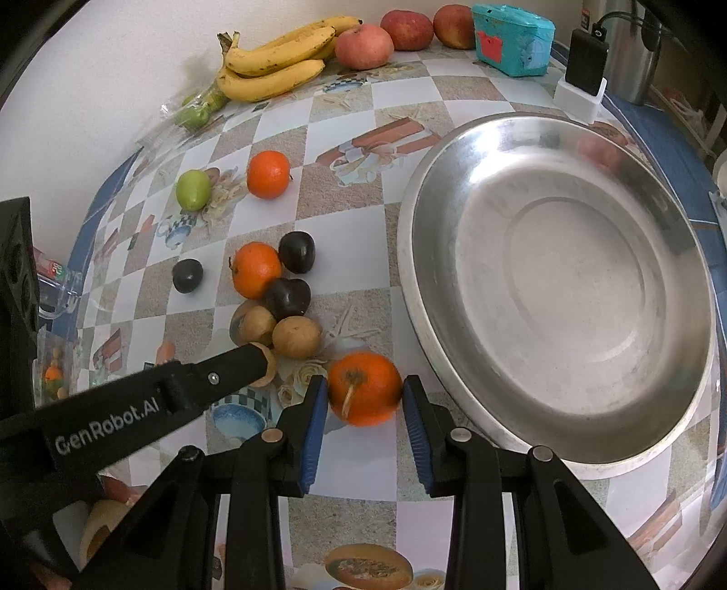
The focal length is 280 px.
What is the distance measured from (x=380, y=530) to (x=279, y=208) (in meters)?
0.233

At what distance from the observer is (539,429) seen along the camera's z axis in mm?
109

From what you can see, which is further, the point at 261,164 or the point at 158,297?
the point at 158,297

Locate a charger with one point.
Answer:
(586, 68)

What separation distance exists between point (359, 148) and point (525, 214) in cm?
13.9

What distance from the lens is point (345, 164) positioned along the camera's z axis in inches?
7.86

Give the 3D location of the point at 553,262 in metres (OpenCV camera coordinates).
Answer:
(0.118, -0.031, 0.141)

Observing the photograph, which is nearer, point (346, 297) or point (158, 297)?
point (346, 297)

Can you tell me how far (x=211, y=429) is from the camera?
0.535 ft

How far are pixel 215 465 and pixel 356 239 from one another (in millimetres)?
150

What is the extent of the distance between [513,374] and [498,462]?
0.080 m

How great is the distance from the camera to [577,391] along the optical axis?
11.7 cm

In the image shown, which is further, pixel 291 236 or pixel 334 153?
pixel 334 153

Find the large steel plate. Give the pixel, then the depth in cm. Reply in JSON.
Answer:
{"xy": [559, 282], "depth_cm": 13.7}

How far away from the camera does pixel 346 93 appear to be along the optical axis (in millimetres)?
233

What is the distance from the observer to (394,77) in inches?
8.93

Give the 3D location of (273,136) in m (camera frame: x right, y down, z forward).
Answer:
(-0.093, -0.183, 0.238)

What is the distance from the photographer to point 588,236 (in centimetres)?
13.7

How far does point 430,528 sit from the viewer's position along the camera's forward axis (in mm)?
116
